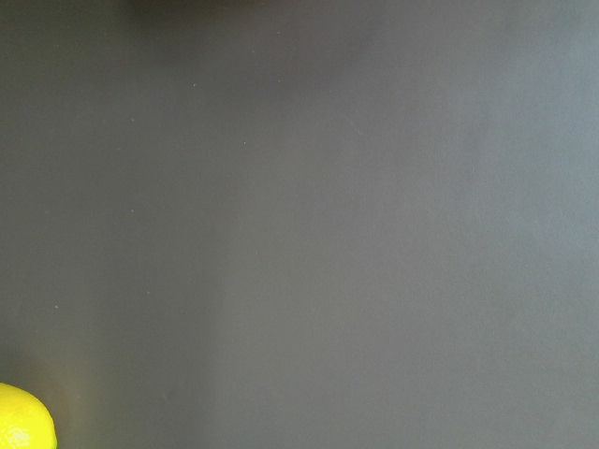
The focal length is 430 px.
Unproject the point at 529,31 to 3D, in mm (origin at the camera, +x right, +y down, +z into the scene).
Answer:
(181, -152, 342)

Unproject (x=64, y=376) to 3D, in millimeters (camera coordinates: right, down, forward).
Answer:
(-188, 122, 343)

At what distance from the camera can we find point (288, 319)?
1.137ft

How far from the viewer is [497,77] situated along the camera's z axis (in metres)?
0.34

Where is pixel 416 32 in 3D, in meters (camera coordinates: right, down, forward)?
(0.091, -0.149, 0.338)

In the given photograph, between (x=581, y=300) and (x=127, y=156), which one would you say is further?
(x=581, y=300)

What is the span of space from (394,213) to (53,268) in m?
0.27

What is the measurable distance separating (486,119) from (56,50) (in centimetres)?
33.7

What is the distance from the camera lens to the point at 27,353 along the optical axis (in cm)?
34.0

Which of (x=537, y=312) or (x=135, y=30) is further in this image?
(x=537, y=312)

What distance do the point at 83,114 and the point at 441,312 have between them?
1.055 feet

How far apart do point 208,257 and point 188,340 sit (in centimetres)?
6.8

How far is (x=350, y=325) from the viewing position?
1.145ft

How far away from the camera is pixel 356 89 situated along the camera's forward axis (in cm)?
33.9

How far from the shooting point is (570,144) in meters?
0.35

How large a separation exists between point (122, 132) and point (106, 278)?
114 millimetres

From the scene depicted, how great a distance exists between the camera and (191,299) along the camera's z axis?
343 mm

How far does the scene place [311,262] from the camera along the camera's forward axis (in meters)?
0.34

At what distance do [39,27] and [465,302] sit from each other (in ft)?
1.30

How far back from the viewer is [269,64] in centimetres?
33.5
